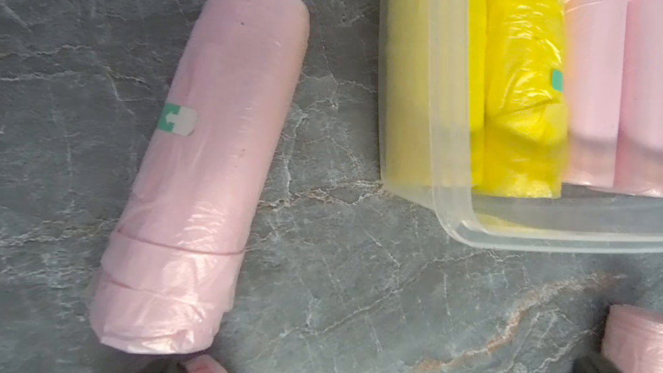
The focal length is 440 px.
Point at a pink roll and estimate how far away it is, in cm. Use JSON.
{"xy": [177, 240], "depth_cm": 16.2}
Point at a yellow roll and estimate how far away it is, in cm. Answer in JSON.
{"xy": [524, 103], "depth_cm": 22.0}
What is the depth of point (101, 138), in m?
0.197
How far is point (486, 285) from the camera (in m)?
0.268
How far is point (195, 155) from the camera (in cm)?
16.7
